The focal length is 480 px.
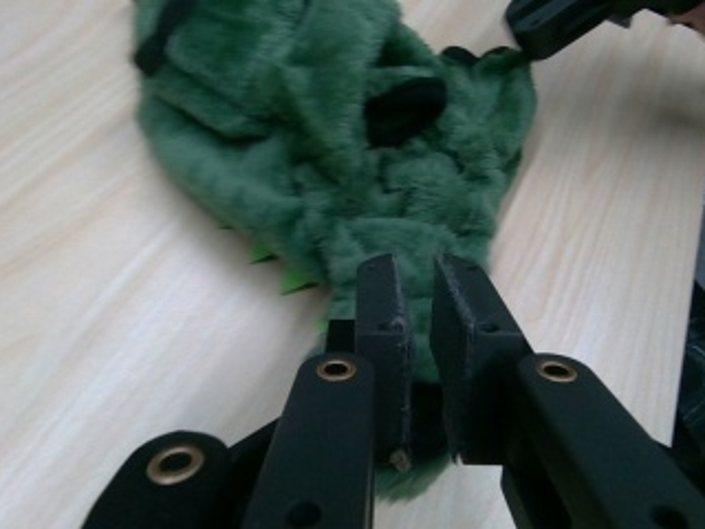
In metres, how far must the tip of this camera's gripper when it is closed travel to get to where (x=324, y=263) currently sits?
0.080

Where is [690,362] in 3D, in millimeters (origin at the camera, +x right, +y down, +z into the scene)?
(210, 61, 285)

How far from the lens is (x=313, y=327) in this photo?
19.5 cm

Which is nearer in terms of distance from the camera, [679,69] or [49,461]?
[49,461]

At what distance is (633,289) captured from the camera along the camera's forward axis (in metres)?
0.225

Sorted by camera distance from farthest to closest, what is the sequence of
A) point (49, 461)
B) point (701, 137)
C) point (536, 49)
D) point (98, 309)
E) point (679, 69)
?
point (679, 69)
point (701, 137)
point (536, 49)
point (98, 309)
point (49, 461)

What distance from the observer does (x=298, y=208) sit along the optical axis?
18.8cm

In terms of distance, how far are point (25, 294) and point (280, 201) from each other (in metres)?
0.103

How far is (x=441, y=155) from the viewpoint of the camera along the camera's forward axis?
0.691 ft

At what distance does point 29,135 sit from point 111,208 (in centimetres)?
5.7

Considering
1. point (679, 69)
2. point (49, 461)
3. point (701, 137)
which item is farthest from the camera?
point (679, 69)

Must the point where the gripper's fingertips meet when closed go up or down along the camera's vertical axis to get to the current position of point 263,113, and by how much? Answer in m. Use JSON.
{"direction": "up", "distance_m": 0.069}

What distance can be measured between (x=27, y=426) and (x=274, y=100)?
5.72 inches

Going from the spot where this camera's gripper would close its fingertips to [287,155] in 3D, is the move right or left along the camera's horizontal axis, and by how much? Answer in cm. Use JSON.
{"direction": "left", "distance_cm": 4.1}

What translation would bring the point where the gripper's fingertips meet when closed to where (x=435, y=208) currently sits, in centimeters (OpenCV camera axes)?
(1.9, -3.1, 8.3)

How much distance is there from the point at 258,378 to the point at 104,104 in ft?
0.519

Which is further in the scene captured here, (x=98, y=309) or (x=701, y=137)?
(x=701, y=137)

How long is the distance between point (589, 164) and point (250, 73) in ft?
0.624

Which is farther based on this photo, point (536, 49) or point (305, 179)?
point (536, 49)

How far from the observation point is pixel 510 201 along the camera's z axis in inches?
9.52

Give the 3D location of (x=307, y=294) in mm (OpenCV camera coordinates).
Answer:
(-19, 12, 202)

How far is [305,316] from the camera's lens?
0.647 ft

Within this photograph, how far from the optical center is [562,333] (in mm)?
208

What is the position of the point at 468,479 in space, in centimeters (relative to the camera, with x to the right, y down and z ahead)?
(4.3, 7.9, 17.3)

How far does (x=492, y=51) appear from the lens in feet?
0.818

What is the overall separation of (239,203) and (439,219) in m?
0.081

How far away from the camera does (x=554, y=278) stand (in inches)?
8.74
